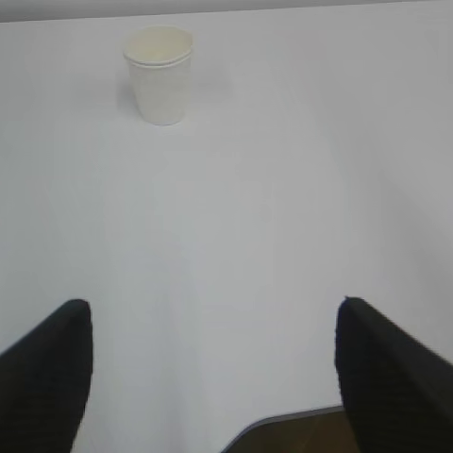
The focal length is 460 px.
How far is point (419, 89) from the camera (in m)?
0.572
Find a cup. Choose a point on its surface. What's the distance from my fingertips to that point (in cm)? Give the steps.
Where the fingertips would meet: pixel (216, 348), depth ~ 12.0 cm
Cup: pixel (159, 76), depth ~ 46.8 cm
Forward = object depth - fingertip depth = 46.8 - 12.0 = 34.8 cm
Right of the fingertips ~ -4.9 cm
Down from the fingertips ~ -17.1 cm
Straight-line distance = sqrt(forward**2 + right**2 + down**2) = sqrt(34.8**2 + (-4.9)**2 + (-17.1)**2) = 39.1 cm
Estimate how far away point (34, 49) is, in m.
0.609
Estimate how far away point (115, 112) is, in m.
0.535
